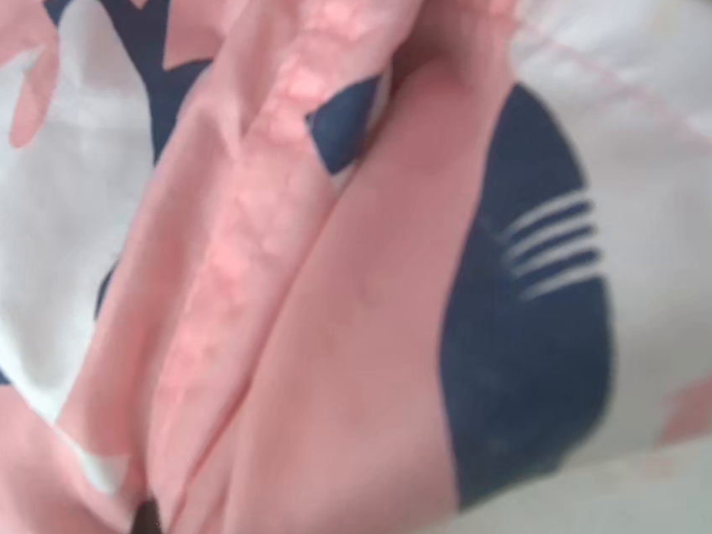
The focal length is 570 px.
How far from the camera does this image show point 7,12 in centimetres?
13.8

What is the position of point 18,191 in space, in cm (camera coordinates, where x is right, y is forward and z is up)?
(-8.4, 12.5, 1.7)

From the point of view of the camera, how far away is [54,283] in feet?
0.406

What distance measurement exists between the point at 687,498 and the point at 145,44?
0.174 metres

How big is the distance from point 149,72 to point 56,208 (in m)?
0.040

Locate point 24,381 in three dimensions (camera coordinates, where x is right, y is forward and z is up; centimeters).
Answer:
(-7.7, 12.1, -2.7)

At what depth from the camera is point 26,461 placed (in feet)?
0.384

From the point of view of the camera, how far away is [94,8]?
129 millimetres

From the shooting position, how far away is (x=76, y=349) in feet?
0.406

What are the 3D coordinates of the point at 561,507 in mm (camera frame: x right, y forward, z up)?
(52, 191, -61)

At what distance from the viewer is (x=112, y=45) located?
13.0cm

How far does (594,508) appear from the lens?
0.618ft

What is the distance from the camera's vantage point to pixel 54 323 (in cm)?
12.3

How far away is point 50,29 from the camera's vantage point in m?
0.132

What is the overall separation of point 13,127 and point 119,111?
0.030 m
